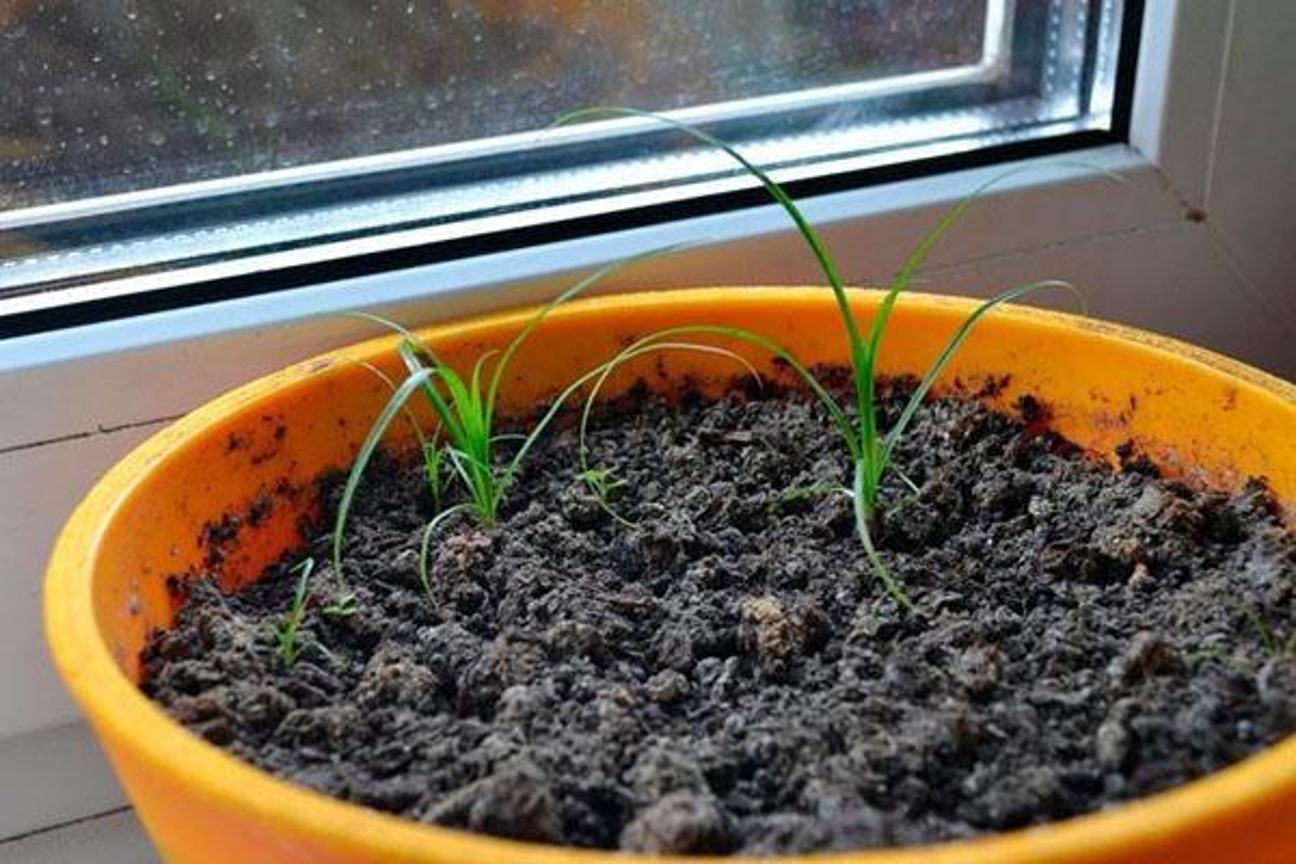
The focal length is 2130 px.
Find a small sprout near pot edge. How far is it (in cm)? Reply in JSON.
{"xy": [459, 424], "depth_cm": 43.3}
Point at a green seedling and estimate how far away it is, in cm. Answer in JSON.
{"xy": [862, 342], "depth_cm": 43.2}
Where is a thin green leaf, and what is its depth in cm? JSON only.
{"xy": [785, 206], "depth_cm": 38.6}
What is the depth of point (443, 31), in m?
0.458
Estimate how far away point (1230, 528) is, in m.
0.388
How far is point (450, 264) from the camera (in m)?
0.457
